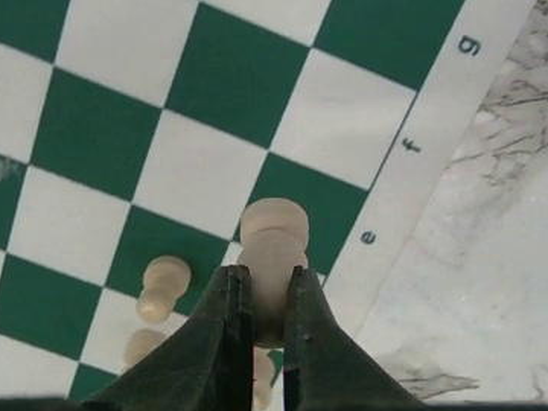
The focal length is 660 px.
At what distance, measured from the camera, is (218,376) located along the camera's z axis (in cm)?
8.8

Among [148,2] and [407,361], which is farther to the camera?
[407,361]

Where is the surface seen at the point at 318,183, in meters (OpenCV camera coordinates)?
(0.015, -0.008, 0.225)

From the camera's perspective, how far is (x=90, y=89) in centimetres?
21.5

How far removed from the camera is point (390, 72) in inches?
8.17

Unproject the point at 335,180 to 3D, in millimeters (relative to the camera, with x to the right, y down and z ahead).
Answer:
(21, -9, 224)

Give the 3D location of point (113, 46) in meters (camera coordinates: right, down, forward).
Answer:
(-0.050, -0.050, 0.209)

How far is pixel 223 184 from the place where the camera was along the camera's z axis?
0.227 meters

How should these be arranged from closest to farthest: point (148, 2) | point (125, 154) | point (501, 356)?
point (148, 2) < point (125, 154) < point (501, 356)

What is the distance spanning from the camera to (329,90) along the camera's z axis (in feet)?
0.693

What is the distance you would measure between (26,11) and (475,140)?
149 mm

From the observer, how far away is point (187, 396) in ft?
0.255

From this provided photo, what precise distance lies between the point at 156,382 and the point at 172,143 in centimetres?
14.7

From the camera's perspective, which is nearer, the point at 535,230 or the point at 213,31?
the point at 213,31

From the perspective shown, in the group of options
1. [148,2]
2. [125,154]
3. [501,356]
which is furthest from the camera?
[501,356]

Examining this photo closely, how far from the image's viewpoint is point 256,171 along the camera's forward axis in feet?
0.735

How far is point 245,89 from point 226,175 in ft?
0.102

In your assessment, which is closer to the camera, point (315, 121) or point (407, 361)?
point (315, 121)

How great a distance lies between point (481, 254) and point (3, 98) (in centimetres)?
17.2

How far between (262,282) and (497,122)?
0.388 feet

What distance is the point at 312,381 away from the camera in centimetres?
8.3

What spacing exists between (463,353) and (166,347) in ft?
0.600

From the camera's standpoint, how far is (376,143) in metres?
0.218
